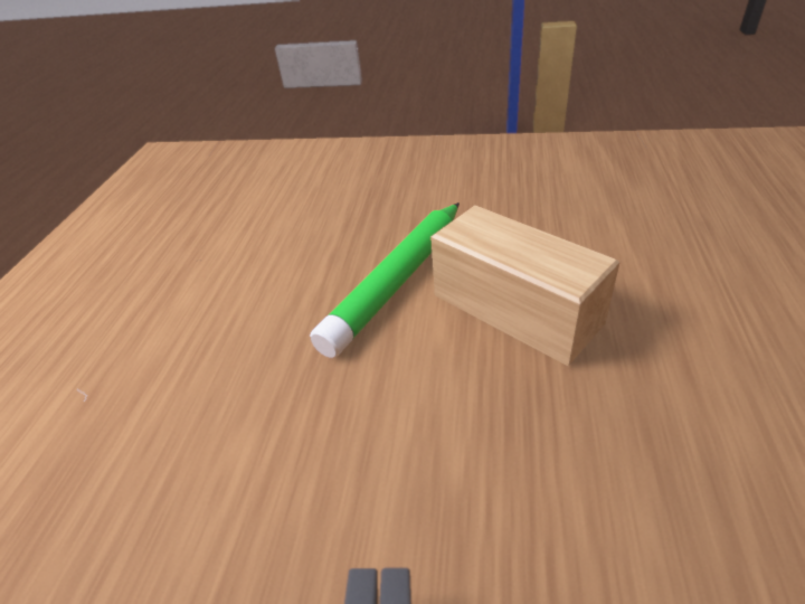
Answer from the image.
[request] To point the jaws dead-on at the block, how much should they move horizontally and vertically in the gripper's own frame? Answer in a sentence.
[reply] To aim the arm at the block, jog it 5.3 cm to the right and 7.6 cm up.
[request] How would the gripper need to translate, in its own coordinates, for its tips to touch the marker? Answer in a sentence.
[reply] Expressed in the hand's own frame, the displacement to the marker is 0.3 cm to the left, 7.0 cm up and 10.7 cm forward.
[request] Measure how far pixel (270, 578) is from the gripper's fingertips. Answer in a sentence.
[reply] The Euclidean distance from the gripper fingertips to pixel (270, 578) is 4.0 cm.
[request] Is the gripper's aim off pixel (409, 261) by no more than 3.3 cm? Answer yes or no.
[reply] no
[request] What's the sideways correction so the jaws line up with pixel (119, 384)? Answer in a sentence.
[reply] For the fingers to line up with pixel (119, 384), the hand should shift 11.4 cm to the left.
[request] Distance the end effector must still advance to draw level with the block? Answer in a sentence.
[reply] Looking down the gripper's axis, the fingertips are behind the block by 7.0 cm.
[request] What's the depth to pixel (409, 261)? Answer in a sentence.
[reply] Pixel (409, 261) sits 25.1 cm from the camera.
